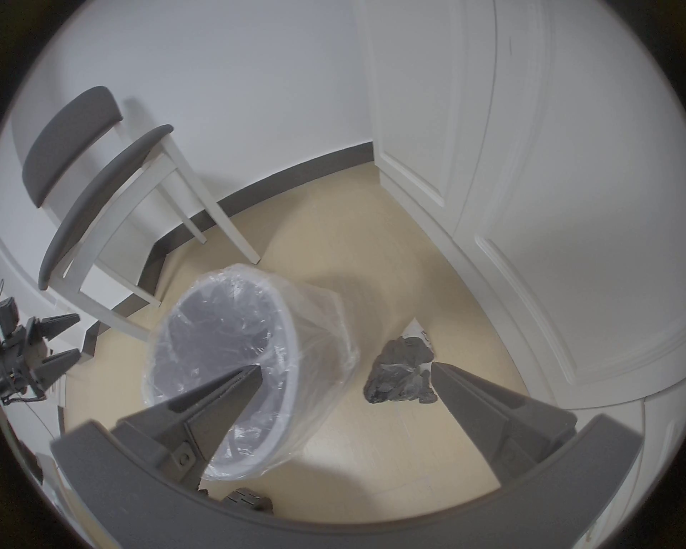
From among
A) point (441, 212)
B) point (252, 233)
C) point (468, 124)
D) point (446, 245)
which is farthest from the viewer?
point (252, 233)

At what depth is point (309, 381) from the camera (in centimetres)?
15.0

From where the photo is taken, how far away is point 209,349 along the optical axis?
0.23 metres

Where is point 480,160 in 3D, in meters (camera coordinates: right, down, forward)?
(0.205, -0.172, 0.209)

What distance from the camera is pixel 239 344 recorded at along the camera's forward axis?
272 millimetres

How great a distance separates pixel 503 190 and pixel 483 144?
0.237ft

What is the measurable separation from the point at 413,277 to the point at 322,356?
0.33 m

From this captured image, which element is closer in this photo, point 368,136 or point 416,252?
point 416,252

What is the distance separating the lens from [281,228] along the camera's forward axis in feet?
2.03

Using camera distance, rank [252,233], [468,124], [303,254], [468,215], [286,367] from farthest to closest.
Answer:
[252,233], [303,254], [468,215], [468,124], [286,367]

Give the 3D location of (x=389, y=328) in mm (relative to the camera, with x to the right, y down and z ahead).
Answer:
(99, 112, 379)

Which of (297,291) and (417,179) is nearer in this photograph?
(297,291)

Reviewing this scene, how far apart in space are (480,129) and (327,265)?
1.428 ft

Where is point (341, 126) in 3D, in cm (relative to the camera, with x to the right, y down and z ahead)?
(-0.8, -58.5, 60.8)

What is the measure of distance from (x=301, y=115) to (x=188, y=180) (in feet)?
1.58

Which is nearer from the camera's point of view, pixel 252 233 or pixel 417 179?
pixel 417 179

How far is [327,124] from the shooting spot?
23.08 inches

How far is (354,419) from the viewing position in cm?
29.3

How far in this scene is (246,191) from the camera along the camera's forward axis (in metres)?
0.69

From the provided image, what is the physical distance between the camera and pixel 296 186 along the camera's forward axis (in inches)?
29.69

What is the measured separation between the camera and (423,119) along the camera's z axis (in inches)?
10.72

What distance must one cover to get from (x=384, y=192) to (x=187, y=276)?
2.710 feet

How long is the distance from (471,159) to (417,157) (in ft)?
0.52
